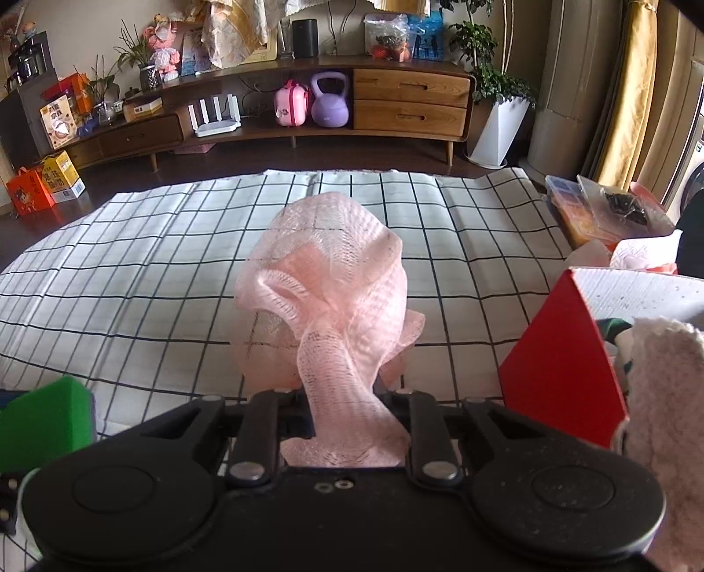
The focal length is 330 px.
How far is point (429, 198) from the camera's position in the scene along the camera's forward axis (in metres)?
0.358

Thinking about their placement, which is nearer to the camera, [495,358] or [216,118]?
[495,358]

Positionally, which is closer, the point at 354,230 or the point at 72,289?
the point at 354,230

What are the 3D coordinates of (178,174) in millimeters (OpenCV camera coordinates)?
(-831, -620, 1400)

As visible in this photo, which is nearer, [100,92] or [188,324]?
[188,324]

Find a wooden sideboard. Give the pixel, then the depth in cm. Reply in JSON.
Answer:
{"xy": [409, 101], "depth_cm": 116.0}

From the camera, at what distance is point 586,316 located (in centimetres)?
12.2

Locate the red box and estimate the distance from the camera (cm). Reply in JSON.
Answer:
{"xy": [559, 352], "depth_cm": 14.3}

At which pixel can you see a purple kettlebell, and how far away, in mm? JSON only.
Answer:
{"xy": [330, 106], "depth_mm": 1210}

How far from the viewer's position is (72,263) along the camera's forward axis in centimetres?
30.8

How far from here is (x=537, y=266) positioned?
0.278m

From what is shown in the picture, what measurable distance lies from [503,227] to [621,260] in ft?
0.512

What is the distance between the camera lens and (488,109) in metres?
1.145

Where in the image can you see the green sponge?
[49, 423]

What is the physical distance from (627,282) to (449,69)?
1.383 meters

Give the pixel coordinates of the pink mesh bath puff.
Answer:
(335,299)

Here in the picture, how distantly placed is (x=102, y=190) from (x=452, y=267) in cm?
193.6

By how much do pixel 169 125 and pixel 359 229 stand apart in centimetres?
161.0

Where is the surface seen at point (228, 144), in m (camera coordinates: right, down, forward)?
(-0.634, -0.841, 1.556)

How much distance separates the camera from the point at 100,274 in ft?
0.963

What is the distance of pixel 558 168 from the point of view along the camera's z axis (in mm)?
1221

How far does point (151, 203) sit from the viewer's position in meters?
0.379

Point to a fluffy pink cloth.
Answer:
(660, 387)
